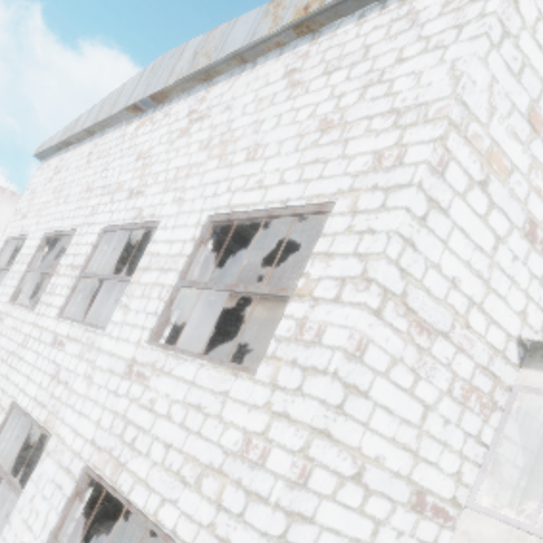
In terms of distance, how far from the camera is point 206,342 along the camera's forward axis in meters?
25.6

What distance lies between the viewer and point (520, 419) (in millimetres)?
7232

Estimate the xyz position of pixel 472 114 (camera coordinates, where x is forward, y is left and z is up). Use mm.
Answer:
(6467, -2002, 1526)

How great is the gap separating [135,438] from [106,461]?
641 mm

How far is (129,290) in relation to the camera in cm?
1010

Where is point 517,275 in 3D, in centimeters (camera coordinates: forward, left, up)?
(703, -275, -8)

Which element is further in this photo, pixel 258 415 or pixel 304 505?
pixel 258 415

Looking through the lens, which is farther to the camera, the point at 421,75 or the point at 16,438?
the point at 16,438

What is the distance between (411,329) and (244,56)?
677cm

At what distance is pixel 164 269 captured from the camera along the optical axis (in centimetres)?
948

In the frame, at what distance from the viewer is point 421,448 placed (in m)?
6.24

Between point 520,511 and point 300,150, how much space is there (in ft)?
31.7

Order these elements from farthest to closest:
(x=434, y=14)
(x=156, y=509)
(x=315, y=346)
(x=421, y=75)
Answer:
(x=434, y=14) → (x=421, y=75) → (x=156, y=509) → (x=315, y=346)

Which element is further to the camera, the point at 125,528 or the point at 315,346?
the point at 125,528

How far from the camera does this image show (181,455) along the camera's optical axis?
6582mm

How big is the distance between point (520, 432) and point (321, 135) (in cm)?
436

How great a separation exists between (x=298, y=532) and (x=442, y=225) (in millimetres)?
3297

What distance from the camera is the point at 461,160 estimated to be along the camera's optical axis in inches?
252

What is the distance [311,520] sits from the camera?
5423 mm

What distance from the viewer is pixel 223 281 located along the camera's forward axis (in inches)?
1015

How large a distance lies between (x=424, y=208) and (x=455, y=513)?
3.38 metres

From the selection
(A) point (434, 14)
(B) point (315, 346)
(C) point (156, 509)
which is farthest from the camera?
(A) point (434, 14)

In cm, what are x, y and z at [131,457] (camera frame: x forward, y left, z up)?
(735, 175, -232)
